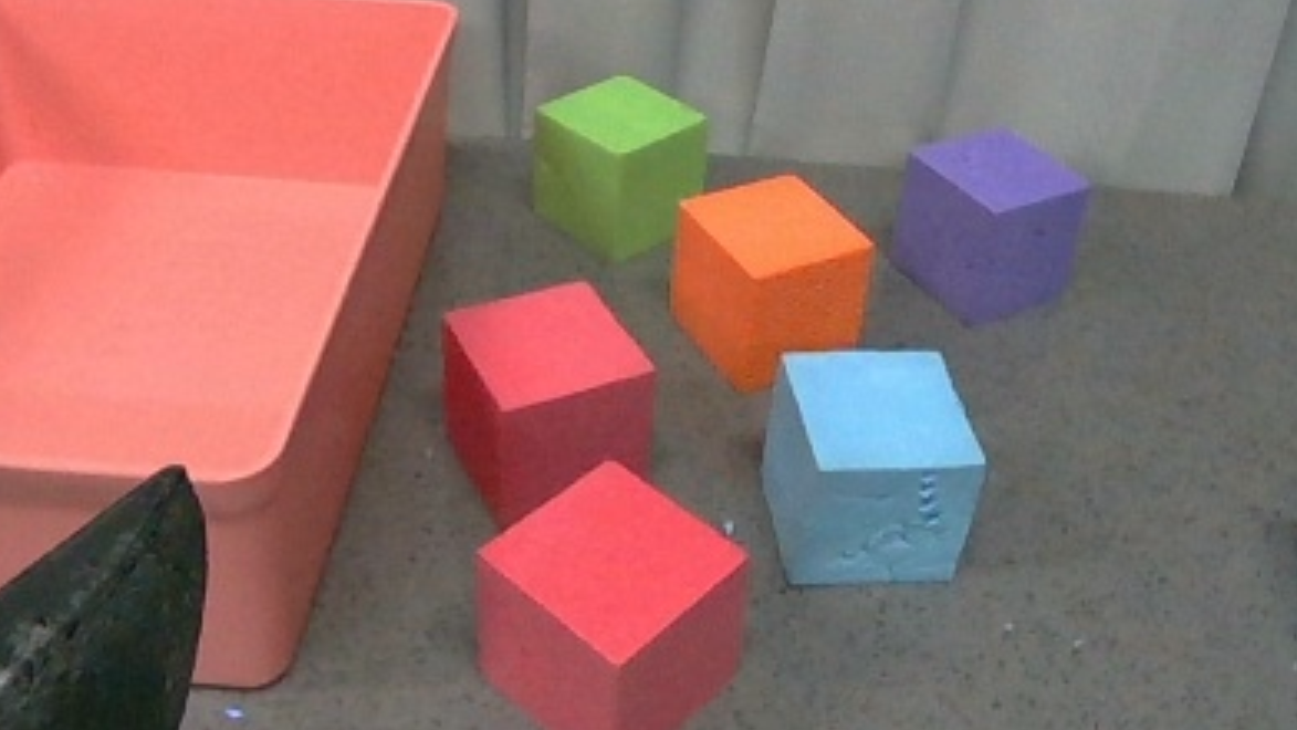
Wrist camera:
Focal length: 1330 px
Pick the nearer of the red cube located at (608, 592) and the purple cube located at (993, 210).
The red cube
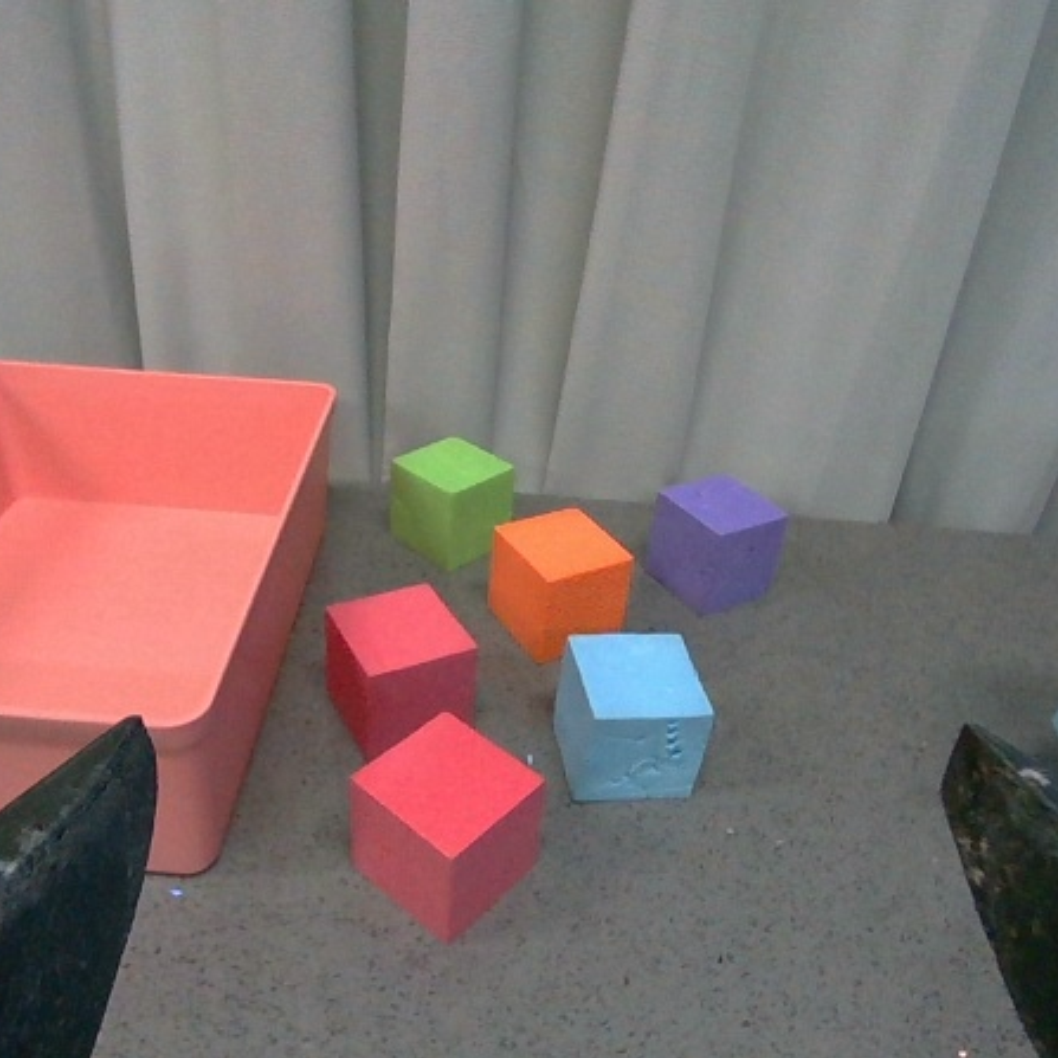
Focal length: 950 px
Pick the nearer of the red cube located at (448, 803) and the purple cube located at (718, 533).
The red cube
